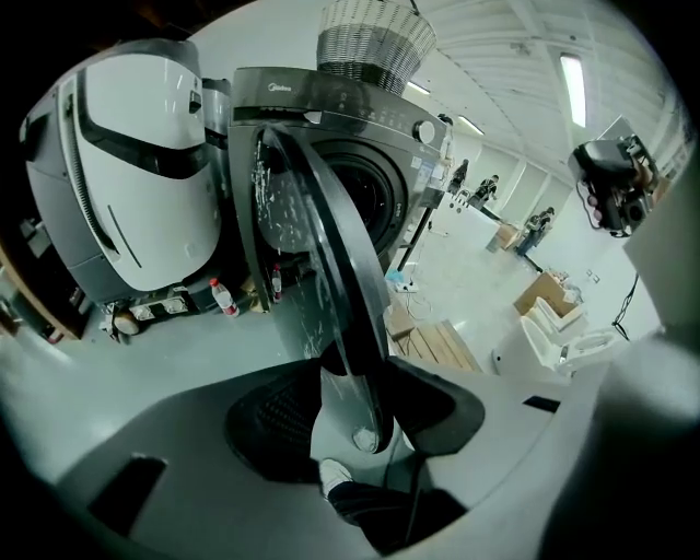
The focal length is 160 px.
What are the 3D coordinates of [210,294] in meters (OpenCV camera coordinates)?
(-0.587, 0.069, 0.566)

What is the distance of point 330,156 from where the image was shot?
13.61 inches

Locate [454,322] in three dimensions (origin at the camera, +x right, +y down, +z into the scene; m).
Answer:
(0.930, 0.396, 1.323)

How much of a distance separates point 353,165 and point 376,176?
80mm

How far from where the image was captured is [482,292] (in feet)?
5.789

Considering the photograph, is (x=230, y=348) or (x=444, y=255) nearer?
(x=230, y=348)

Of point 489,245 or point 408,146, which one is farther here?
point 489,245

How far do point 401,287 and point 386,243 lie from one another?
893 mm

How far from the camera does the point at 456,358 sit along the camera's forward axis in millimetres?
921

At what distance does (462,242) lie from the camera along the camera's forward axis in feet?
8.953

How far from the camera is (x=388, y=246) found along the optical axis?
64.8 cm

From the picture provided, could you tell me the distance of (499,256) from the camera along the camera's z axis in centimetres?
282.5

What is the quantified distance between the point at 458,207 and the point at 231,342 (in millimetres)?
3594

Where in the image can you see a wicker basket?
(372,33)

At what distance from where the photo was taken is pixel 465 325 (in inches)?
52.15

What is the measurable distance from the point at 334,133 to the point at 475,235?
130.28 inches

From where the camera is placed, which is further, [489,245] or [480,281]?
[489,245]

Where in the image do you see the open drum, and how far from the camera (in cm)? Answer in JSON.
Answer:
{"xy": [372, 185], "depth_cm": 45.6}

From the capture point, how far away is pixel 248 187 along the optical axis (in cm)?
33.4
